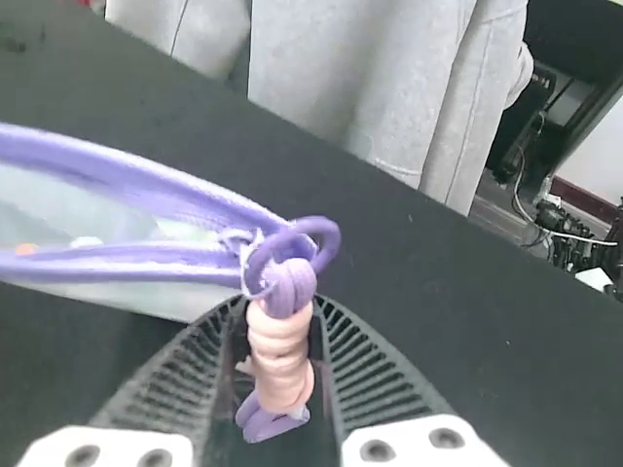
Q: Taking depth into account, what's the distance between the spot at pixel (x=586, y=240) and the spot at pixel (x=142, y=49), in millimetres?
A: The segment joining the spot at pixel (x=586, y=240) and the spot at pixel (x=142, y=49) has a length of 1383 millimetres.
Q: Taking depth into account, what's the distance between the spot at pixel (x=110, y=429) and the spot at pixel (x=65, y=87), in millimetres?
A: The segment joining the spot at pixel (x=110, y=429) and the spot at pixel (x=65, y=87) has a length of 456 millimetres.
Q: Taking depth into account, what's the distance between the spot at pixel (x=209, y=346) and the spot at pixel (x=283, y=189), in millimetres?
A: The segment joining the spot at pixel (x=209, y=346) and the spot at pixel (x=283, y=189) has a length of 300 millimetres.
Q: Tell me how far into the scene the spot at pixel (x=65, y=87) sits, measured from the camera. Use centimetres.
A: The spot at pixel (x=65, y=87) is at a depth of 44.4 centimetres.
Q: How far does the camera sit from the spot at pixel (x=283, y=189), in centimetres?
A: The estimated depth of the spot at pixel (x=283, y=189) from the camera is 39.7 centimetres.
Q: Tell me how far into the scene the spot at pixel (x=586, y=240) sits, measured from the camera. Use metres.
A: The distance between the lens and the spot at pixel (x=586, y=240) is 1.370 metres.
